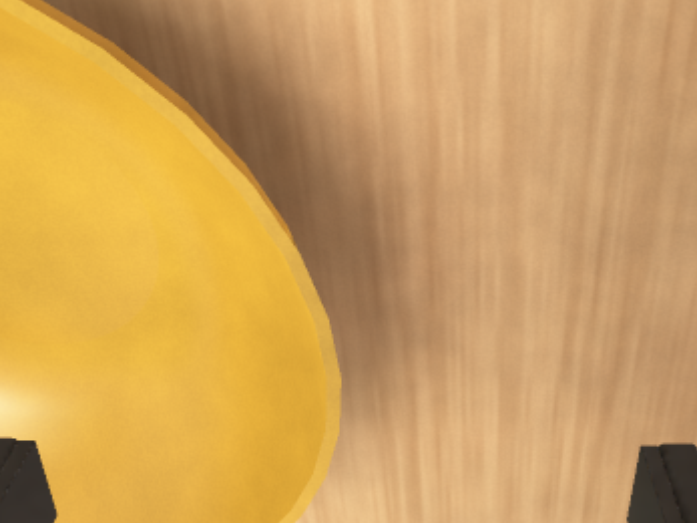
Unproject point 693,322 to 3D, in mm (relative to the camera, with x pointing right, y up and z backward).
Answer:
(93, -17, -216)

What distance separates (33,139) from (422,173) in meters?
0.09

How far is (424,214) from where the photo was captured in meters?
0.21

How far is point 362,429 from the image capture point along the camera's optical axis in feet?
0.84

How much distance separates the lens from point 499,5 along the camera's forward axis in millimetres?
171

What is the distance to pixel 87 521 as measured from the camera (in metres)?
0.24

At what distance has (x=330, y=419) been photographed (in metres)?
0.18

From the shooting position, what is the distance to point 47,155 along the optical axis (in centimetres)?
20.4

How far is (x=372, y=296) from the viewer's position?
224 mm

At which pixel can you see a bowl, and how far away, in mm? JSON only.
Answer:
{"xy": [23, 284], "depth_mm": 231}

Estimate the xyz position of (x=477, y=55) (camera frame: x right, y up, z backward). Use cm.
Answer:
(2.8, 4.5, -17.8)

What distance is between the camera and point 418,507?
0.912 ft
